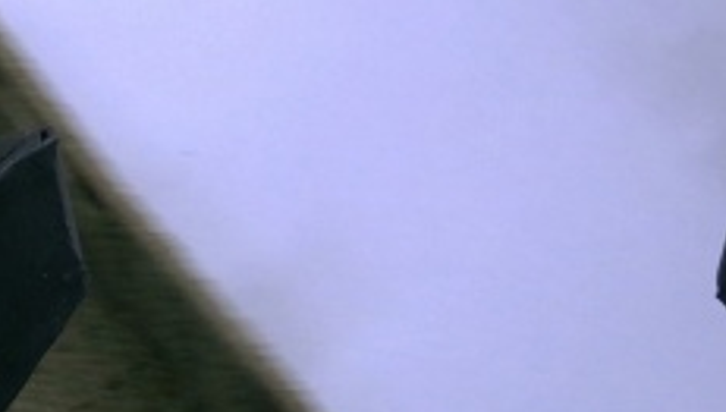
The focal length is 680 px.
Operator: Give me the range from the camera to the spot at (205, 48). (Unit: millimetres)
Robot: 366
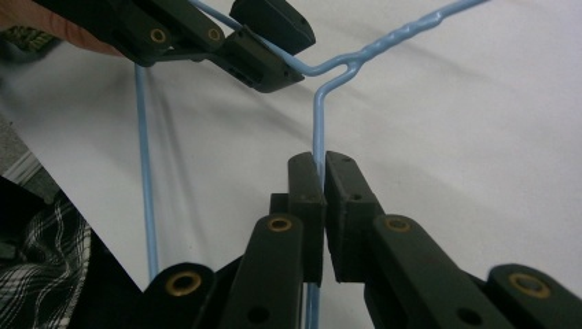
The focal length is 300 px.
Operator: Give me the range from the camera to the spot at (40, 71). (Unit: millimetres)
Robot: 222
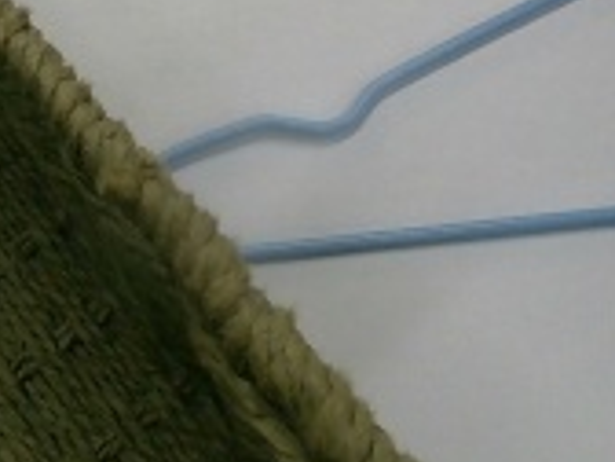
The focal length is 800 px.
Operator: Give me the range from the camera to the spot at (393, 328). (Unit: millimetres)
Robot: 203
